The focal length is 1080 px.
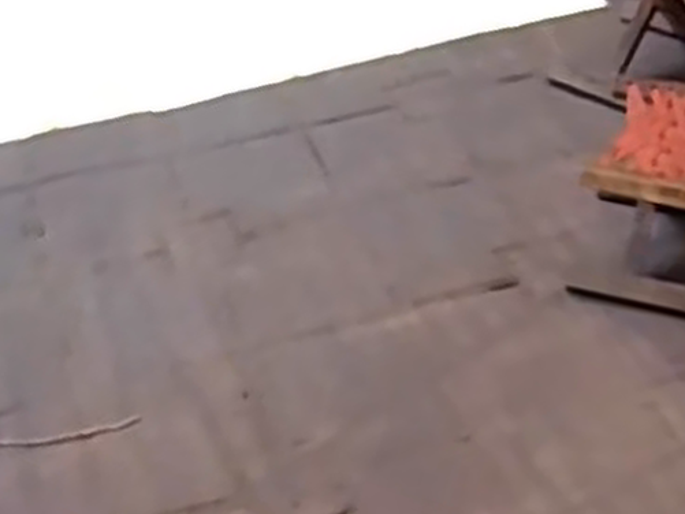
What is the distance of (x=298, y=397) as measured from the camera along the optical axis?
1.210m

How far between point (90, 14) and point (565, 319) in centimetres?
124.1

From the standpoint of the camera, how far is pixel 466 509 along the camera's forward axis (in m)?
1.130

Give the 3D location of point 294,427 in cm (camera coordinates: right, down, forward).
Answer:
(-5.3, 18.7, 118.5)

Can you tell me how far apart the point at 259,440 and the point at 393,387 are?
0.163 m

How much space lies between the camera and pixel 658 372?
129.2cm

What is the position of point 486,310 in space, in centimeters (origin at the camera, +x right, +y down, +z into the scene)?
(17.3, 6.6, 133.4)

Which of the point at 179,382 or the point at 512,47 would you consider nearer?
the point at 179,382

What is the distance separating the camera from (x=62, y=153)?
5.287 feet

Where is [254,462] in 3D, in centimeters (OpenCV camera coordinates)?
(-9.5, 22.2, 115.8)

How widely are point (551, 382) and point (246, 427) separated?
1.158ft

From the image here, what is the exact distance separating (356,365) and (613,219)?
43.6cm

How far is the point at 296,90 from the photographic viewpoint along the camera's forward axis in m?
1.748

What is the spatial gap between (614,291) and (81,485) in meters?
0.684

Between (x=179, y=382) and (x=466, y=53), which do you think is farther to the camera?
(x=466, y=53)

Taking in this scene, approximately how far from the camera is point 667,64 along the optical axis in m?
1.884

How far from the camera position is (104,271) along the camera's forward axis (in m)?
1.416

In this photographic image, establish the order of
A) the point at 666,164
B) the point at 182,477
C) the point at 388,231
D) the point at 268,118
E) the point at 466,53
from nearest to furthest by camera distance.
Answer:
the point at 182,477, the point at 666,164, the point at 388,231, the point at 268,118, the point at 466,53

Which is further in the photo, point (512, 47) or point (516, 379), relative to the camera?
point (512, 47)

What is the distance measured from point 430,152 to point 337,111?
0.161m

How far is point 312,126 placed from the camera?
1.689m

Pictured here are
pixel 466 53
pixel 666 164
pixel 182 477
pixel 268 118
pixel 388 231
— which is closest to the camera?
pixel 182 477

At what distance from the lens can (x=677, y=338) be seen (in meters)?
1.325
